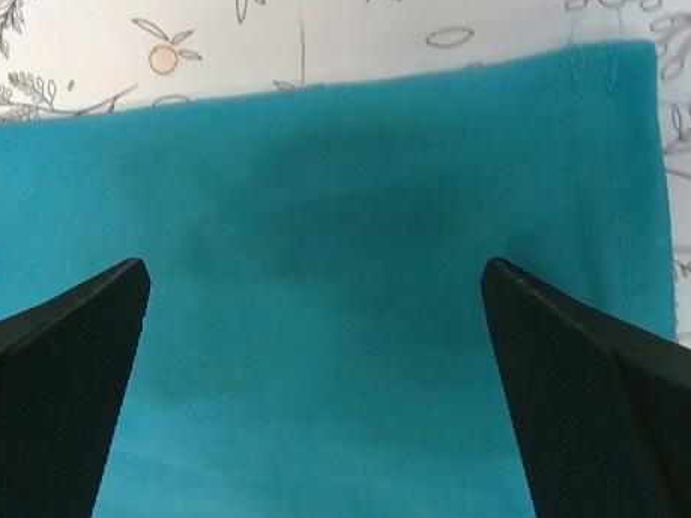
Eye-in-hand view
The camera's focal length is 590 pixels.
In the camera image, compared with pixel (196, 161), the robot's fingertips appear lower.
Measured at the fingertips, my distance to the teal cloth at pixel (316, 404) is 0.056 metres.
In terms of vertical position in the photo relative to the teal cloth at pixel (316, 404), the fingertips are further up.
